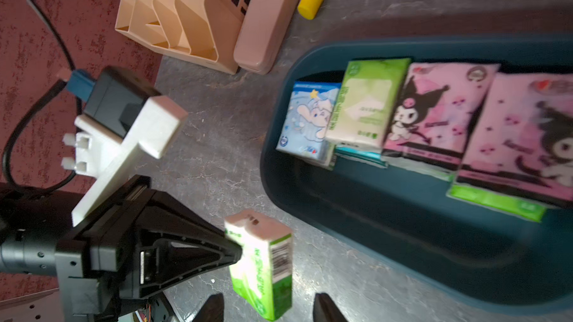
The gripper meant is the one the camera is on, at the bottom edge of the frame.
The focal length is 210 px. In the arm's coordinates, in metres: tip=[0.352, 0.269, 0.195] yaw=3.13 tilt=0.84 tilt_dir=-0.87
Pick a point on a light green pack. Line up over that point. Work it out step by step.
Light green pack: pixel (261, 273)
Where the gripper would land: (360, 253)
Error right in the picture ≈ -0.039 m
Error up in the picture ≈ -0.001 m
Picture right, in the arm's axes = (cos(yaw), sin(yaw)) = (cos(3.13), sin(3.13)) = (-1.000, 0.012)
Picture up, in the arm's axes = (-sin(yaw), cos(yaw)) = (-0.012, -1.000)
Move = error right · picture right + error up · picture up = -0.039 · (-1.000, 0.012) + (-0.001) · (-0.012, -1.000) = (0.039, 0.001) m
Target = tip + move = (0.352, 0.269) + (0.039, 0.001) = (0.391, 0.270) m
Distance to move = √(0.039² + 0.001²) = 0.039 m
Already lined up (within 0.02 m)? 0.039 ≥ 0.02, so no
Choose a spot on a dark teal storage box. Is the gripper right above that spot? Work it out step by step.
Dark teal storage box: pixel (498, 260)
Where the gripper would land: (360, 253)
Error right in the picture ≈ 0.106 m
Error up in the picture ≈ 0.006 m (measured in the arm's xy plane; from this camera angle, the point appears below the landing spot)
Picture right, in the arm's axes = (cos(yaw), sin(yaw)) = (cos(3.13), sin(3.13)) = (-1.000, 0.012)
Picture up, in the arm's axes = (-sin(yaw), cos(yaw)) = (-0.012, -1.000)
Move = error right · picture right + error up · picture up = 0.106 · (-1.000, 0.012) + 0.006 · (-0.012, -1.000) = (-0.106, -0.005) m
Target = tip + move = (0.352, 0.269) + (-0.106, -0.005) = (0.246, 0.264) m
Distance to move = √((-0.106)² + (-0.005)²) = 0.106 m
Lined up (within 0.02 m)? 0.106 ≥ 0.02, so no
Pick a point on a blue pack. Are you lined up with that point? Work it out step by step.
Blue pack: pixel (302, 141)
Where the gripper would land: (360, 253)
Error right in the picture ≈ -0.038 m
Error up in the picture ≈ 0.111 m
Picture right, in the arm's axes = (cos(yaw), sin(yaw)) = (cos(3.13), sin(3.13)) = (-1.000, 0.012)
Picture up, in the arm's axes = (-sin(yaw), cos(yaw)) = (-0.012, -1.000)
Move = error right · picture right + error up · picture up = -0.038 · (-1.000, 0.012) + 0.111 · (-0.012, -1.000) = (0.037, -0.111) m
Target = tip + move = (0.352, 0.269) + (0.037, -0.111) = (0.389, 0.158) m
Distance to move = √(0.037² + (-0.111)²) = 0.117 m
Lined up (within 0.02 m)? 0.117 ≥ 0.02, so no
